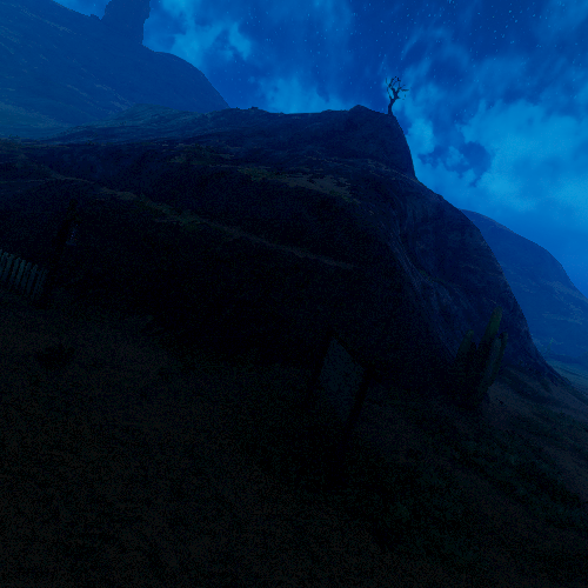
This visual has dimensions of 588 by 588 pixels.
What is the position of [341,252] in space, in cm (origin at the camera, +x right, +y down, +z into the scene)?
(211, -186, 1630)

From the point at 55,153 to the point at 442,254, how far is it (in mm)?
30803

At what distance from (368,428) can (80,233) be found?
1187cm

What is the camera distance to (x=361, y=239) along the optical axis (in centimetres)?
1678

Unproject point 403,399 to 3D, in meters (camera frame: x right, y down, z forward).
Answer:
(3.72, 3.49, 12.99)

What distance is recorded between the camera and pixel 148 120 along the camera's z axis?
57.3m

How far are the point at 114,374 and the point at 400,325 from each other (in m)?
10.6

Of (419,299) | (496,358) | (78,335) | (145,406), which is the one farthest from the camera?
(419,299)

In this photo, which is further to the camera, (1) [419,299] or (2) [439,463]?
(1) [419,299]

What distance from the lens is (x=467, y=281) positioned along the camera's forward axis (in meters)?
30.6

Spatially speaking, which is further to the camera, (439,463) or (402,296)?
(402,296)

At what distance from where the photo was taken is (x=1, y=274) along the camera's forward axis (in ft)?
36.0

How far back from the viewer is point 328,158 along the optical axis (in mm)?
31255

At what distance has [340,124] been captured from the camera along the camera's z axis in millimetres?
38319

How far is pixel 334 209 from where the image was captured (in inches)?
691

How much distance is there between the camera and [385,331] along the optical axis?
48.1 ft

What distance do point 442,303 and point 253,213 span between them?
14.6 m

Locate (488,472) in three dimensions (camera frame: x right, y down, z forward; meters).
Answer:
(4.81, 4.34, 9.67)

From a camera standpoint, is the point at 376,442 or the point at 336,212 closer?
the point at 376,442

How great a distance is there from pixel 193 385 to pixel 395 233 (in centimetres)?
1667

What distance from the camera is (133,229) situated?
44.4 ft

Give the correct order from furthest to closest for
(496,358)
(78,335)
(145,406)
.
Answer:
1. (496,358)
2. (78,335)
3. (145,406)

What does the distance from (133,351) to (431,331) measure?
1276cm
